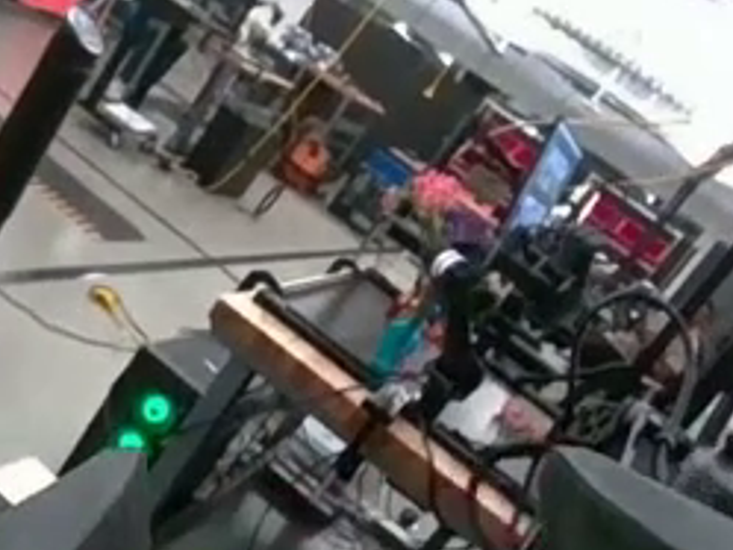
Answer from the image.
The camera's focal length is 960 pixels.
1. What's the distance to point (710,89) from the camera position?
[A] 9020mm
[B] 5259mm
B
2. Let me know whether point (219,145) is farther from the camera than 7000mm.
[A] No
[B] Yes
A
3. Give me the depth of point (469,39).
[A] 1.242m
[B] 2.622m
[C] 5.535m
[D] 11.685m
C
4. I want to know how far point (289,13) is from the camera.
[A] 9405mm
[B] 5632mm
B
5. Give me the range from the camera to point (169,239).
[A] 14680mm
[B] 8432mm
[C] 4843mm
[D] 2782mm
C
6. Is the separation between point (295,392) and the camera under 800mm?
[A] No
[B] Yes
A
